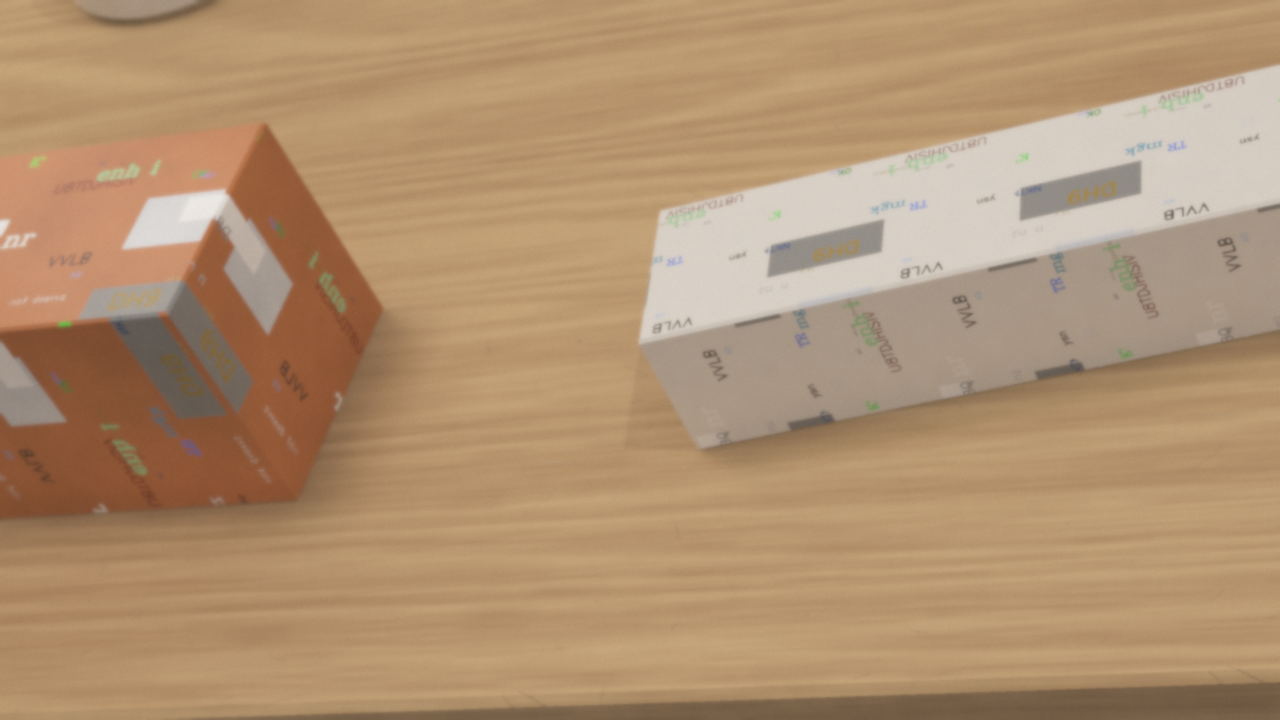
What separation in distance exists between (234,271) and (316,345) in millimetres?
39

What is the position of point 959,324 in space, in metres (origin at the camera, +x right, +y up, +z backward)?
(0.072, 0.008, -0.705)

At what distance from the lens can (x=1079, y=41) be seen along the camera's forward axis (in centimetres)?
79.7

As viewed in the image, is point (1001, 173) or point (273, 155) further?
point (273, 155)

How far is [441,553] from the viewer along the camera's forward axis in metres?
0.756

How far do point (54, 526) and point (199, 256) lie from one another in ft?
0.346

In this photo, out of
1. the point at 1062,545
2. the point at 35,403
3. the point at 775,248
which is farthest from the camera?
the point at 35,403

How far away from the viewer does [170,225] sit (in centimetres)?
77.5

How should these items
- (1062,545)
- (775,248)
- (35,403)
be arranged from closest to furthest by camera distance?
(1062,545)
(775,248)
(35,403)

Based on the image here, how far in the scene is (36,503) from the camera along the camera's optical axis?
0.826 m

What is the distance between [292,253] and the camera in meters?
0.798

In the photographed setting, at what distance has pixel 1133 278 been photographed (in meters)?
0.689

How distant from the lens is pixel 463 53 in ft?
2.975

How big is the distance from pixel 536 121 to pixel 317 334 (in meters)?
0.103

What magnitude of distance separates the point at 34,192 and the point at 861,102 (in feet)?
0.713

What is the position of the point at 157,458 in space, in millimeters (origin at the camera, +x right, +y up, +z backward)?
(-123, -25, -795)

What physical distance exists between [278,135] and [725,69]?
0.479ft

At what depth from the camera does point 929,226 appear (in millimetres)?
708

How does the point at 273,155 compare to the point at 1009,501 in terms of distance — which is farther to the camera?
the point at 273,155

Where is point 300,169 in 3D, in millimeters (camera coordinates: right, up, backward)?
(-98, 55, -898)

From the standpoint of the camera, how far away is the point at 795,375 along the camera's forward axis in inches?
28.45

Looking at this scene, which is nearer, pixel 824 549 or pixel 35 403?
pixel 824 549

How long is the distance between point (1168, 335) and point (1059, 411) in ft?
0.098
